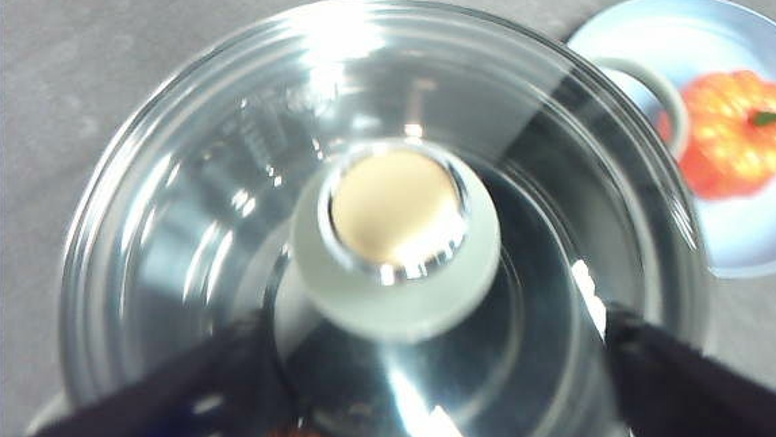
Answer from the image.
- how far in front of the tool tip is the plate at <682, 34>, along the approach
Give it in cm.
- Roughly 33.6 centimeters.
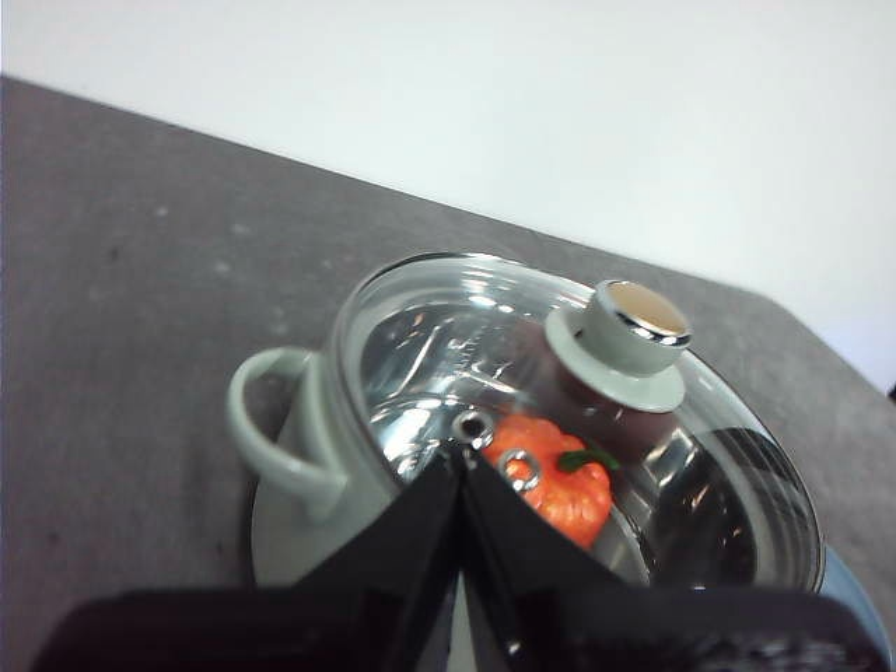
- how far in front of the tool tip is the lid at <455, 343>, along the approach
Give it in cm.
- Roughly 22.6 centimeters.
